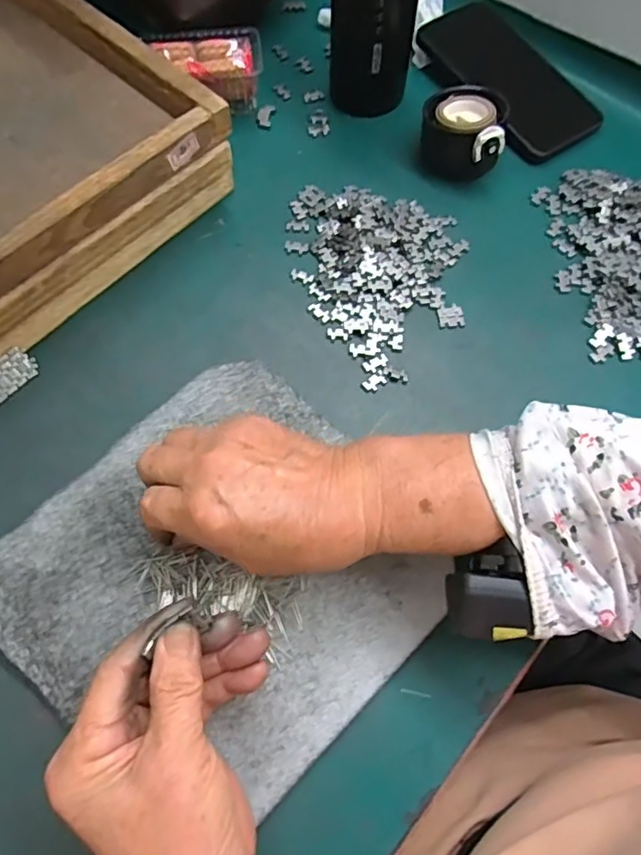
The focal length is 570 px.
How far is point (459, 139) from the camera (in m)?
0.419
